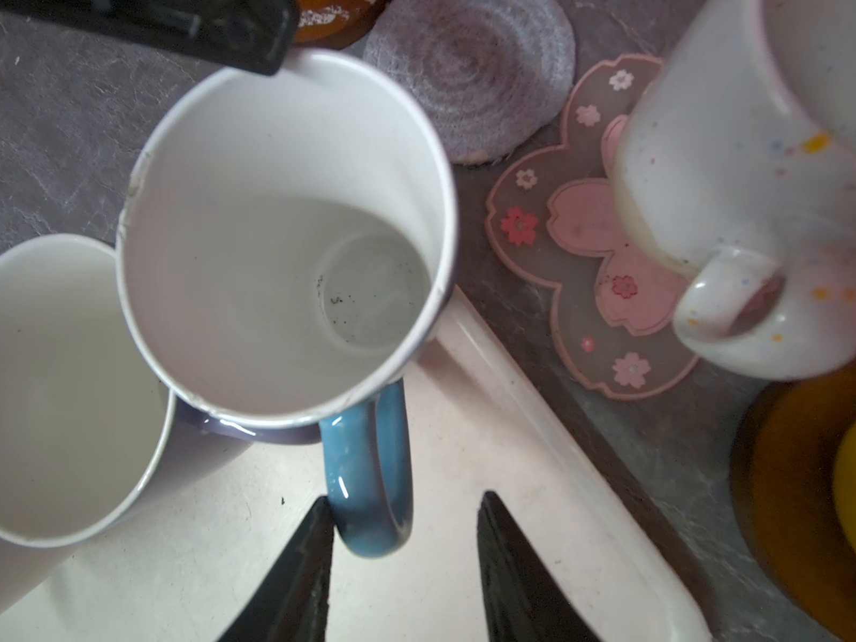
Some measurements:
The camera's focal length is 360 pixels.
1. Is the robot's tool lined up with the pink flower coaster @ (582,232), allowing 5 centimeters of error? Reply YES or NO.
NO
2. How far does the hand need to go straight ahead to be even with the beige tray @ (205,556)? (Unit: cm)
Roughly 5.0 centimeters ahead of the tips.
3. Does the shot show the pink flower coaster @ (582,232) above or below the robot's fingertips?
In the shot, the pink flower coaster @ (582,232) is above the robot's fingertips.
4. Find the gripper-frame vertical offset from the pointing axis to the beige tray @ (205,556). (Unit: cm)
Shift 9.8 centimeters down.
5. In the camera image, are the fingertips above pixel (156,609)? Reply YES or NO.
YES.
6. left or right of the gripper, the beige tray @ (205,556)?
The beige tray @ (205,556)? left.
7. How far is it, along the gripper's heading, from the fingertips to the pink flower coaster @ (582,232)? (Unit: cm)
About 10.9 centimeters, forward only.
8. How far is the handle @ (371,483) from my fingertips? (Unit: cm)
1.6 centimeters, roughly.
